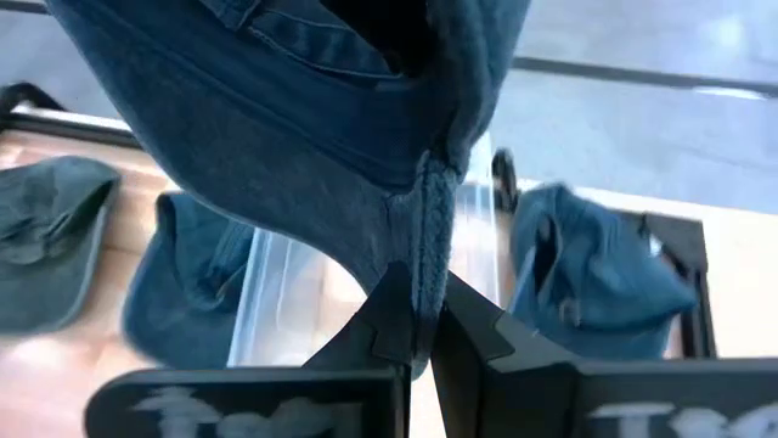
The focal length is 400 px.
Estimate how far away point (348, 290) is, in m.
0.43
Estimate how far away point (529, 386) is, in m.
0.04
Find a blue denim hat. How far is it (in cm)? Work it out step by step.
Position in the image: (601, 297)
Endpoints: (511, 235), (668, 325)
Apparent span = sqrt((668 - 511)**2 + (325 - 235)**2) = 181 px
Real span ~ 16.9 cm
Distance from the camera = focal length * real span / apparent span = 400 * 16.9 / 181 = 37.3 cm
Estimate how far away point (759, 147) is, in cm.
146.6
